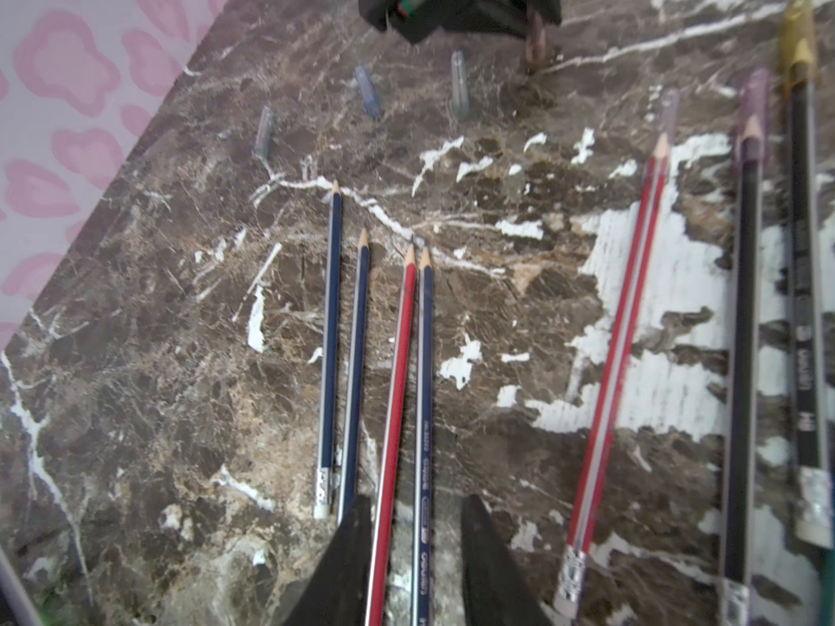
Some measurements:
gripper has to go right for the blue pencil located at (330, 331)?
Answer:
no
After a 5 in push forward along its pointing axis, is the end effector still shy of the red pencil located at (400, 363)?
Answer:
no
How much farther forward along the tool axis is the blue pencil located at (330, 331) than the fingertips? Roughly is fine. Tell me briefly.
Answer:
Approximately 4 in.
